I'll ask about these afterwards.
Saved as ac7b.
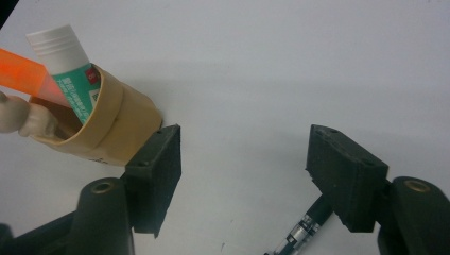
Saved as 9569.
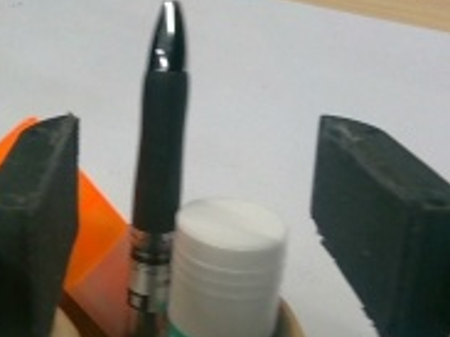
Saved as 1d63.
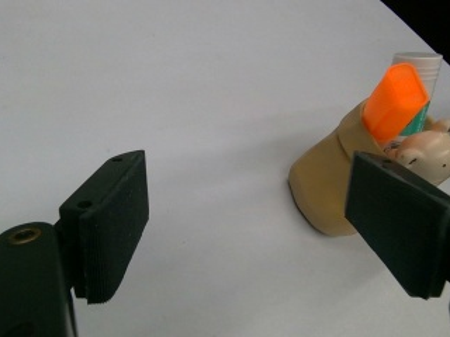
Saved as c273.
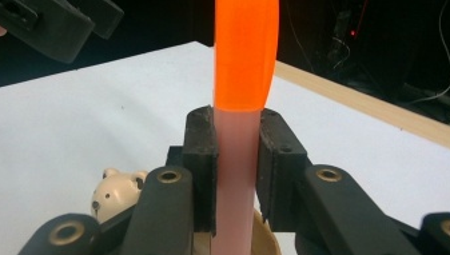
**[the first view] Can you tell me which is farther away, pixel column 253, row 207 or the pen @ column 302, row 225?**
Pixel column 253, row 207

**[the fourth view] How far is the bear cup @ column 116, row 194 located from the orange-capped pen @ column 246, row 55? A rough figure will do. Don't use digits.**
Six centimetres

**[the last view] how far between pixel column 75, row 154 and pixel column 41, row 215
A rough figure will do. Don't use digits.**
Eight centimetres

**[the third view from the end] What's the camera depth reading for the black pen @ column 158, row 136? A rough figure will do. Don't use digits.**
Twelve centimetres

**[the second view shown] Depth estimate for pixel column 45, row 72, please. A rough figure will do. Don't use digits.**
Thirty-six centimetres

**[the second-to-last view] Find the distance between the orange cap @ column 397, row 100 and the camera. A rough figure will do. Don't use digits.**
Fourteen centimetres

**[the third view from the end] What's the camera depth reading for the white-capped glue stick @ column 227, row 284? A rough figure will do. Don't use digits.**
Twelve centimetres

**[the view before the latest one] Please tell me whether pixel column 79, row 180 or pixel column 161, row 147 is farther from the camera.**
Pixel column 161, row 147

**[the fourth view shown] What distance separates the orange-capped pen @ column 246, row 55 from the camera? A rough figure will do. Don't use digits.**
Seven centimetres

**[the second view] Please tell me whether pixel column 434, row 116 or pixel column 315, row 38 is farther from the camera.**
Pixel column 315, row 38

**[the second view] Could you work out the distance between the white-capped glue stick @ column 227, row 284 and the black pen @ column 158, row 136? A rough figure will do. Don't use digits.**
Four centimetres

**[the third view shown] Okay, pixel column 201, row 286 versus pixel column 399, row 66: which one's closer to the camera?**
Pixel column 399, row 66

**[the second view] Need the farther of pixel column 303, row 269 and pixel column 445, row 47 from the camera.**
Pixel column 445, row 47

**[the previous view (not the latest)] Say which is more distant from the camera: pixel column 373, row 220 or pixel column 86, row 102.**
Pixel column 86, row 102

